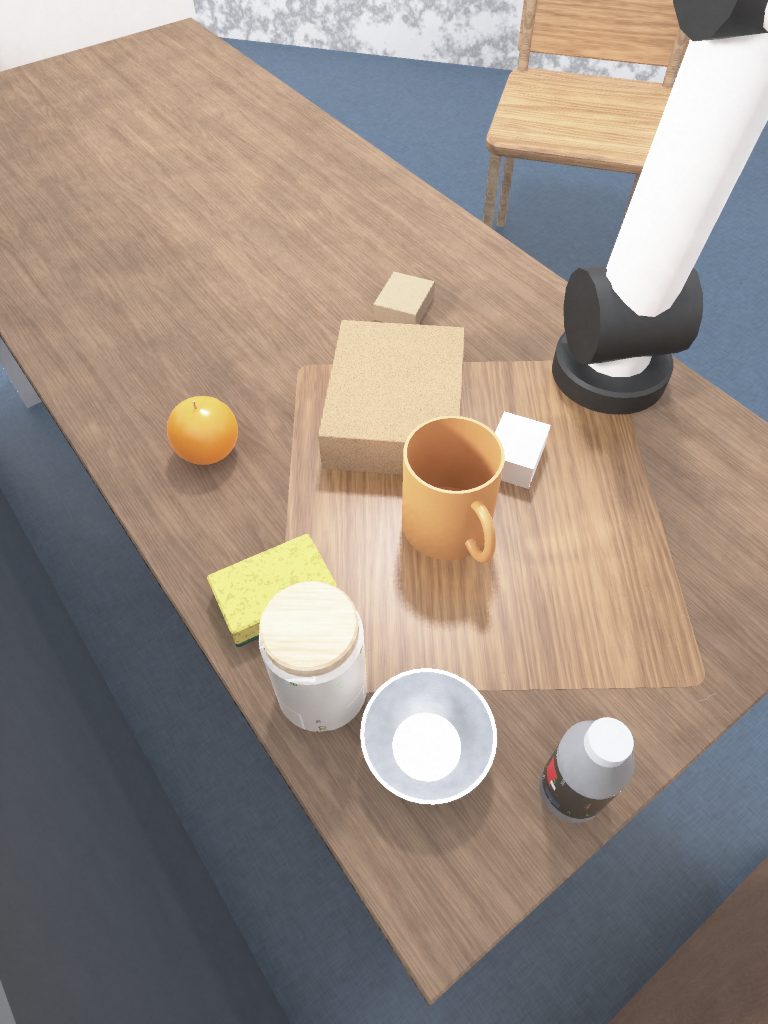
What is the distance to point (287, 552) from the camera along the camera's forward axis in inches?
26.77

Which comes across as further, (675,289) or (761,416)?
(761,416)

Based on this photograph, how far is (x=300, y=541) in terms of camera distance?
2.254ft

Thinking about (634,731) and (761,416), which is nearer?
(634,731)

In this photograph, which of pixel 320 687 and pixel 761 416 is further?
pixel 761 416

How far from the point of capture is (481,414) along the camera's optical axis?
0.823 metres

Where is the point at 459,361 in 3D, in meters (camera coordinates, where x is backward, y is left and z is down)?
(-0.796, -0.084, -0.168)

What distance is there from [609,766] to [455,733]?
0.513 ft

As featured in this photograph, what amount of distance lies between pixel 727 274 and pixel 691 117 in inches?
71.26

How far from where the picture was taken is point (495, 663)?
0.647 meters

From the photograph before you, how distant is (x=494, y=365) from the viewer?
2.854 feet

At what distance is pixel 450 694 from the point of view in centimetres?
61.0

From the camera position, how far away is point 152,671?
56.15 inches

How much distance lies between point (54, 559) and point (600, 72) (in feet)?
9.005

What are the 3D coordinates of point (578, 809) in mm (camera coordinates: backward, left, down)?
(-536, -146, 223)

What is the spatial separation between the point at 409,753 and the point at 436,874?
0.304 feet

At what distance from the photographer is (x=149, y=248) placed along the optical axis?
1.013 meters

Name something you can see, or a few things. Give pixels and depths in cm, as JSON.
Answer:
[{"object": "block", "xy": [521, 447], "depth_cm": 75.1}, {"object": "sponge", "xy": [262, 582], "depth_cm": 66.1}]
